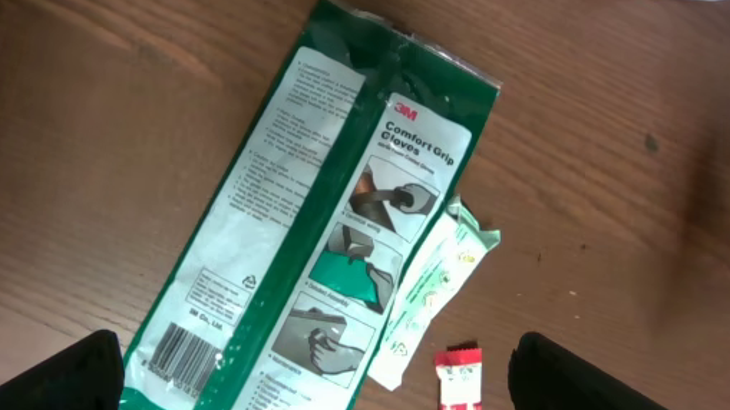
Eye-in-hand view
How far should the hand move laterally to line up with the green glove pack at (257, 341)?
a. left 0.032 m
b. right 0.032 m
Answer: a.
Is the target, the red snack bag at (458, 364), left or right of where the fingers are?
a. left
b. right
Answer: b.
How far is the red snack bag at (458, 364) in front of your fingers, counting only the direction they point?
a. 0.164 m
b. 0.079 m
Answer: a.
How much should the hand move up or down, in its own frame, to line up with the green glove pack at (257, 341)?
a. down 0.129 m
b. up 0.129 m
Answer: a.
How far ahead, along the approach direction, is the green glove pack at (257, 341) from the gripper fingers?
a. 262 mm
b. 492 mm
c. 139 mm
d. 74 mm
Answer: c.
